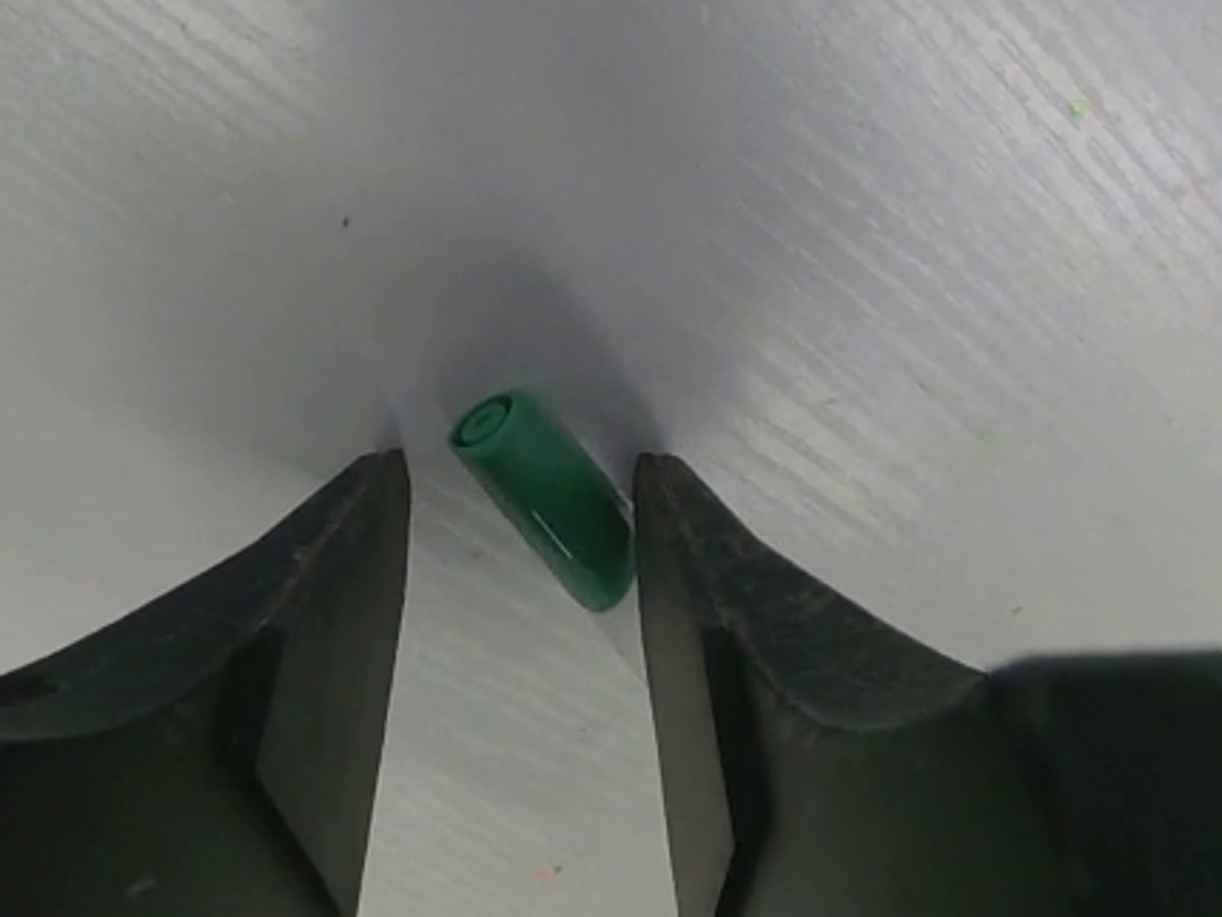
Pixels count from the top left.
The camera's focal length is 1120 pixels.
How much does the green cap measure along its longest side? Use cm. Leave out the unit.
3
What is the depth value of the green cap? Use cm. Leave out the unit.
14
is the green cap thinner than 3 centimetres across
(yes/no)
yes
